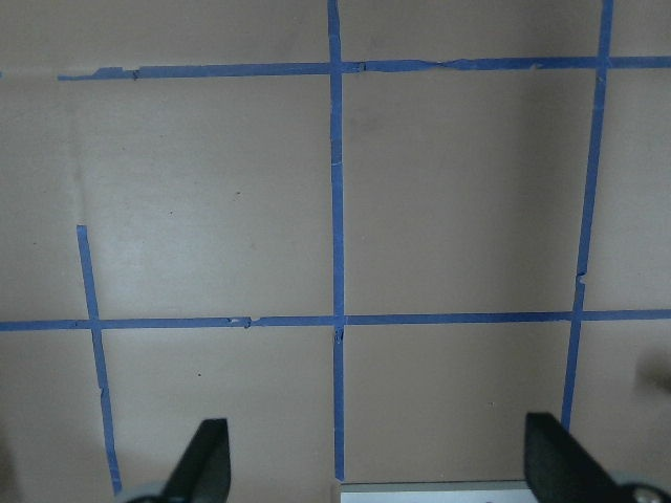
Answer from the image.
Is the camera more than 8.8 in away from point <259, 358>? yep
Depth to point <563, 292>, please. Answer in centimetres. Roughly 48.7 cm from the viewpoint.
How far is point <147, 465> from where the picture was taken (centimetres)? Point <147, 465> sits about 53.6 cm away.
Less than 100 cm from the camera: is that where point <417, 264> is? yep
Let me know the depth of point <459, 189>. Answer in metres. Roughly 0.462 m.
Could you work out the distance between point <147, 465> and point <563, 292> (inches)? Around 18.9 in, point to point.
